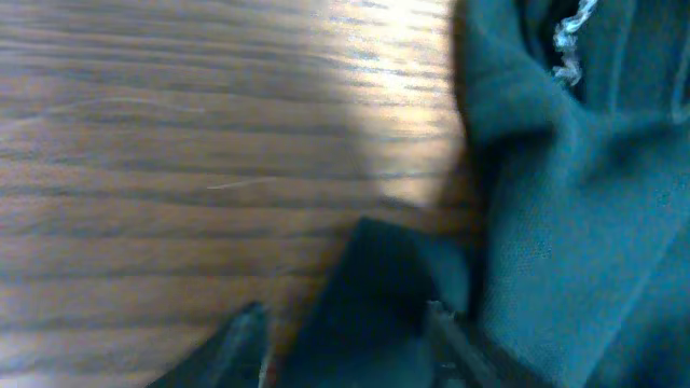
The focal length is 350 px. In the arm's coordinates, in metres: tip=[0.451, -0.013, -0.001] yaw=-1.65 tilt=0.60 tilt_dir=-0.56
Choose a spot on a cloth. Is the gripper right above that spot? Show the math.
Cloth: pixel (571, 290)
Spot straight below the gripper: (337, 312)
Offset right in the picture ≈ 0.063 m
Offset up in the picture ≈ 0.008 m
Picture right, in the arm's axes = (cos(yaw), sin(yaw)) = (cos(-1.65), sin(-1.65)) = (-0.079, -0.997)
Picture up, in the arm's axes = (-sin(yaw), cos(yaw)) = (0.997, -0.079)
Move = offset right × picture right + offset up × picture up = 0.063 × (-0.079, -0.997) + 0.008 × (0.997, -0.079) = (0.003, -0.063) m
Goal = tip + move = (0.451, -0.013) + (0.003, -0.063) = (0.454, -0.076) m
Length of the move = √(0.003² + (-0.063)²) = 0.063 m
Lined up (within 0.02 m)? 0.063 ≥ 0.02, so no
